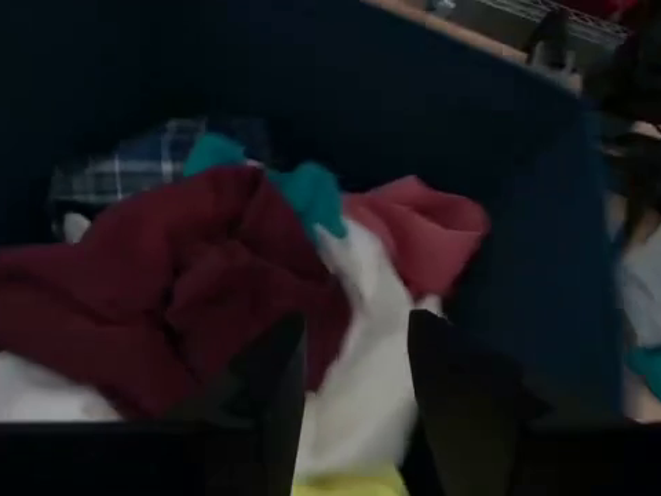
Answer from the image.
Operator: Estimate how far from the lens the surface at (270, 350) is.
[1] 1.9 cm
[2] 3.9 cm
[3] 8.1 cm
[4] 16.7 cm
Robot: 3
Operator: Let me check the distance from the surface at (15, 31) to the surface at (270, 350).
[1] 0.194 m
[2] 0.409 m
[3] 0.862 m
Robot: 1
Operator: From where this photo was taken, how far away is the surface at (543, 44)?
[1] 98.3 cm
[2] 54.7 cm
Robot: 2
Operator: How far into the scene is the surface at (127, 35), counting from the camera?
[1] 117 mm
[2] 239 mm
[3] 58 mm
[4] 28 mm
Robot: 2
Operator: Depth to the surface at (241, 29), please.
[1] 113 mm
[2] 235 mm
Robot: 2
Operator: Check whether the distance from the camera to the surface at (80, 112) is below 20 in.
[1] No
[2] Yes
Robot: 2
